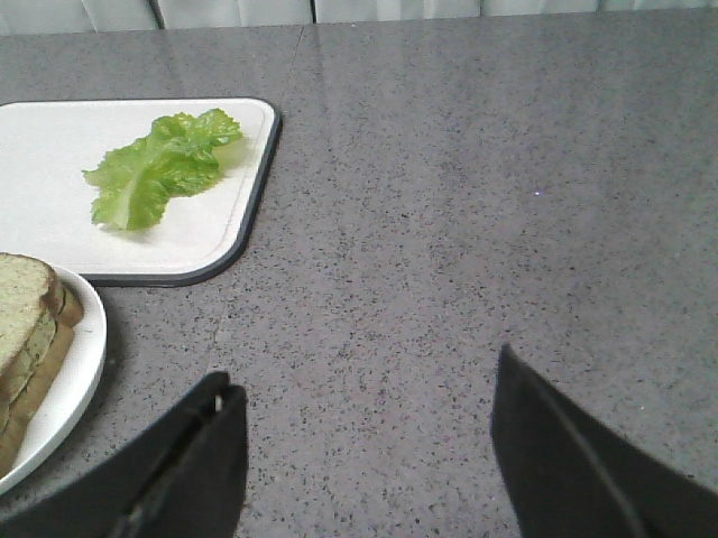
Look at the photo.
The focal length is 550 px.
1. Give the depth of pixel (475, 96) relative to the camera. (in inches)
21.2 inches
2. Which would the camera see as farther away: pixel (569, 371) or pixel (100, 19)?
Pixel (100, 19)
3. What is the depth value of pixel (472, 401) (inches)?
12.3 inches
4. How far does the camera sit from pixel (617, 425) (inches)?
11.7 inches
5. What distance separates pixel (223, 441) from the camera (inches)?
3.9 inches
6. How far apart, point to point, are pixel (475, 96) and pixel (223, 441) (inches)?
19.5 inches
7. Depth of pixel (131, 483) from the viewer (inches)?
2.9 inches
